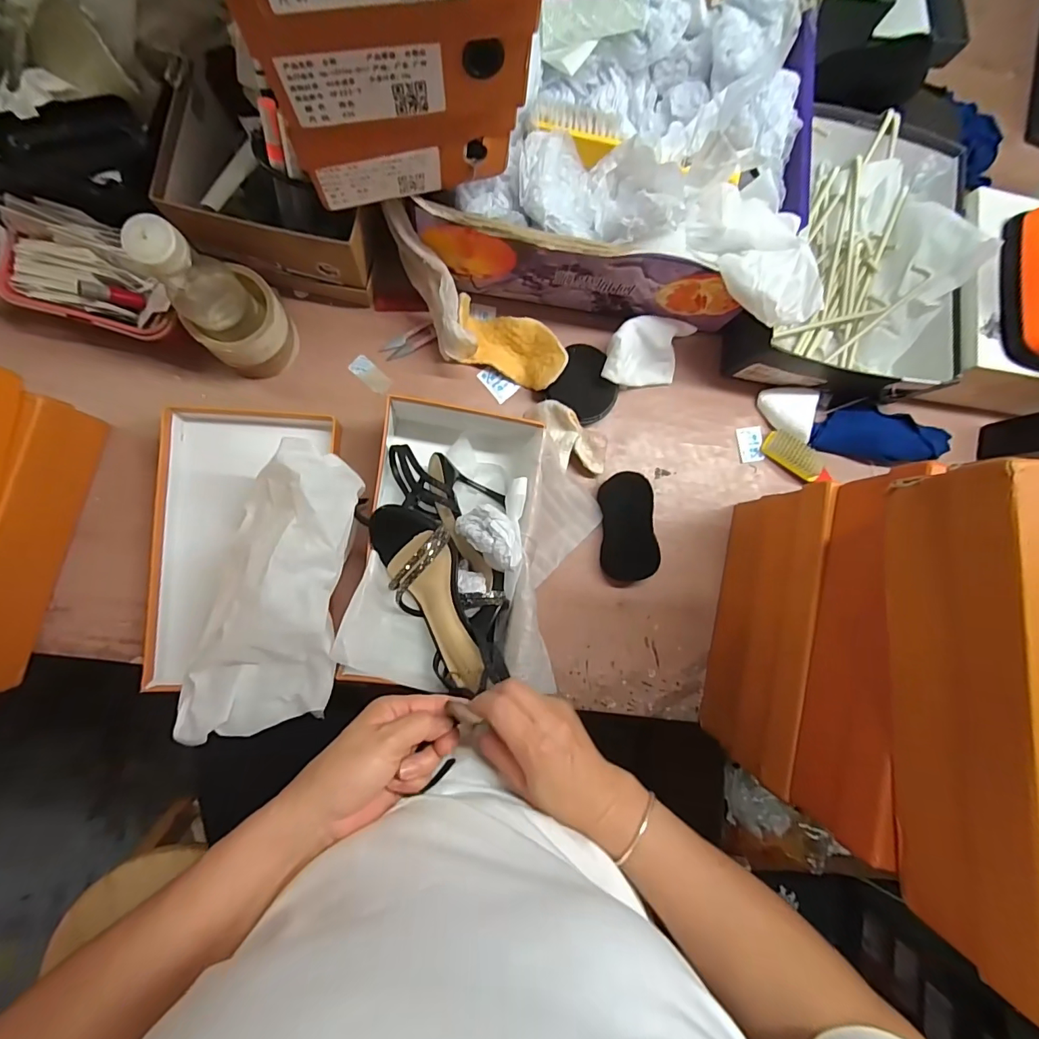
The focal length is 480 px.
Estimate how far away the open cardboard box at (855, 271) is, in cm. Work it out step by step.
Edge pixels: (834, 106), (834, 404)
Physical size across the view ≈ 37.4 cm
Size in pixels = 404 − 106 = 298 px
Distance = focal length × physical size ÷ size in pixels = 480 × 37.4 ÷ 298 = 60.2 cm
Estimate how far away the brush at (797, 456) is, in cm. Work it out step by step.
Edge pixels: (765, 436), (824, 476)
Physical size across the view ≈ 9.3 cm
Size in pixels = √((824 − 765)² + (476 − 436)²) = 71 px
Distance = focal length × physical size ÷ size in pixels = 480 × 9.3 ÷ 71 = 62.9 cm
